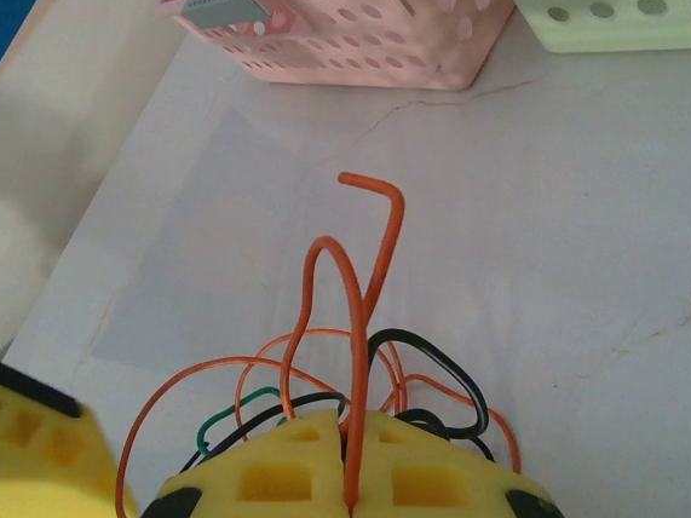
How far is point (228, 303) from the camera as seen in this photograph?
0.263 m

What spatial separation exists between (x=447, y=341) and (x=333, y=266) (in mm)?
72

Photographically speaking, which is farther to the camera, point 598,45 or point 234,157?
point 234,157

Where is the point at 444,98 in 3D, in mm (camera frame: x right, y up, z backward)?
(44, 72, -213)

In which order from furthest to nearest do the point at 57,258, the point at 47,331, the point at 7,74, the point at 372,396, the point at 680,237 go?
the point at 57,258 → the point at 7,74 → the point at 47,331 → the point at 372,396 → the point at 680,237

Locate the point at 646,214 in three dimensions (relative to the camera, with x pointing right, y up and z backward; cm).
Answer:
(8.7, 1.3, -13.6)

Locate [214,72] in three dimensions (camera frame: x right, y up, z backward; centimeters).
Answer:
(-11.8, 17.0, -43.3)

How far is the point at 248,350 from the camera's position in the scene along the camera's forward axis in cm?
23.4

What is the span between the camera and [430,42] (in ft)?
0.603

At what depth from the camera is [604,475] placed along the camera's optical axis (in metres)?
0.118

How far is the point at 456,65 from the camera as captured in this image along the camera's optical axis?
0.638 ft

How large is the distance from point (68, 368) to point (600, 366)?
1.278ft

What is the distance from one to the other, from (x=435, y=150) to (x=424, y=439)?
149 millimetres

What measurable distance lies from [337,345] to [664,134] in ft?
0.442

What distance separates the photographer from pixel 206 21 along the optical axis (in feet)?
0.793

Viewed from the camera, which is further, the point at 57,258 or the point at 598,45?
the point at 57,258

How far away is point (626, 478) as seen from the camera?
11.4 centimetres

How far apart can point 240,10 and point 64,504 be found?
0.196 m

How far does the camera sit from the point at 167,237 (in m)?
0.352

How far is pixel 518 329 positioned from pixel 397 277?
5.5cm

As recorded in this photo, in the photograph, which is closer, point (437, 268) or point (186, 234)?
point (437, 268)

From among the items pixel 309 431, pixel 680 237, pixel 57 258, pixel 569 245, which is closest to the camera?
pixel 309 431

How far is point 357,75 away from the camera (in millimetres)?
242
